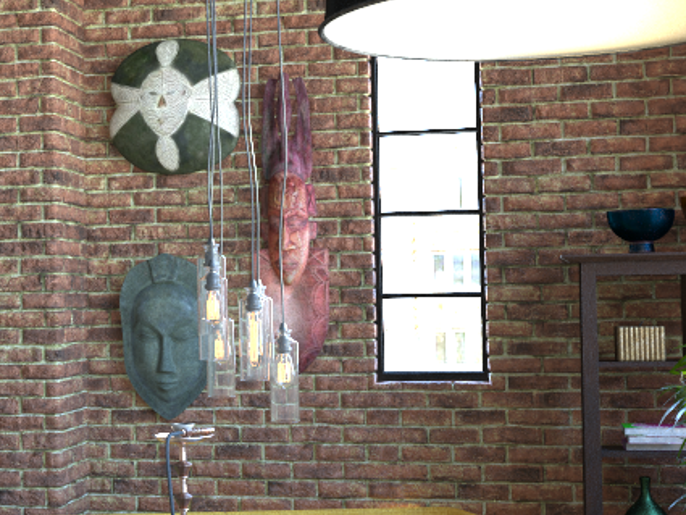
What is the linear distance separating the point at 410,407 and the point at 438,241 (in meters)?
0.64

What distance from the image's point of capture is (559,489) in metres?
5.29

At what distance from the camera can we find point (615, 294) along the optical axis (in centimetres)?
528

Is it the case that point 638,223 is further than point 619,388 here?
No

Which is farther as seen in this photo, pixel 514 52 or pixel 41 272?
pixel 41 272

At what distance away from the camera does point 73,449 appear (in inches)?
209

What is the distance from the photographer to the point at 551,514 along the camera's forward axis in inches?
208

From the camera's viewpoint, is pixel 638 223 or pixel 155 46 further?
pixel 155 46

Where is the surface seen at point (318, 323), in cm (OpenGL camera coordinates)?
(-9, -25, -536)

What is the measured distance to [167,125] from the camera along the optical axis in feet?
17.6

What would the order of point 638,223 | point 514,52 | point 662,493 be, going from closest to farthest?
point 514,52
point 638,223
point 662,493

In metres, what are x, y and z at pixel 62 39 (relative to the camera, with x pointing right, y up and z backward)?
(-1.06, 0.82, -5.26)

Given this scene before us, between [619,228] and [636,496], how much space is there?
1.00 m

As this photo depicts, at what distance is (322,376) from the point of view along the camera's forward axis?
17.7 ft

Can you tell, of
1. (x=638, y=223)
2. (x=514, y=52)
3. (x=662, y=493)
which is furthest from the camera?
(x=662, y=493)

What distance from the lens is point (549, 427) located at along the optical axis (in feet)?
17.4

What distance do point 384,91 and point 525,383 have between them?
122 cm

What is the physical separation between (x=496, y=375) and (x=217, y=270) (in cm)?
183

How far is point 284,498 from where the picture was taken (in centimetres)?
542

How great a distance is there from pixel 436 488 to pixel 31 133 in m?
1.99

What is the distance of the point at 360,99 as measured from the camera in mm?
5405

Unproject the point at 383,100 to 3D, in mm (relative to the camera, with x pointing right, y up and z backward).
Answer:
(149, 603, -5524)

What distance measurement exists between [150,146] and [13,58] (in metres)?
0.62
